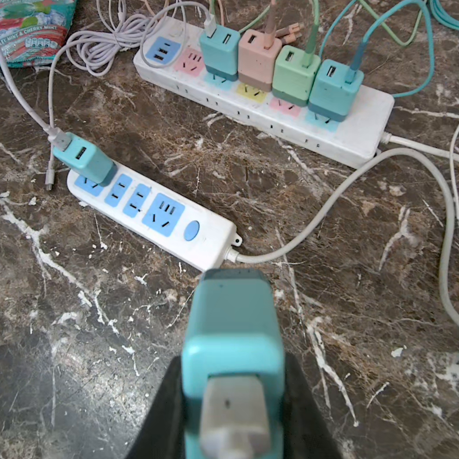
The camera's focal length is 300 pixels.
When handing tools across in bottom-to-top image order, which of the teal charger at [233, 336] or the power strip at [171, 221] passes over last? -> the power strip
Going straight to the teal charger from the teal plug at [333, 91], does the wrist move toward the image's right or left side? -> left
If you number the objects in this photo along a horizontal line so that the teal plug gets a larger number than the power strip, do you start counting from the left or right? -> left
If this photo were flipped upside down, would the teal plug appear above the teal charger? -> no
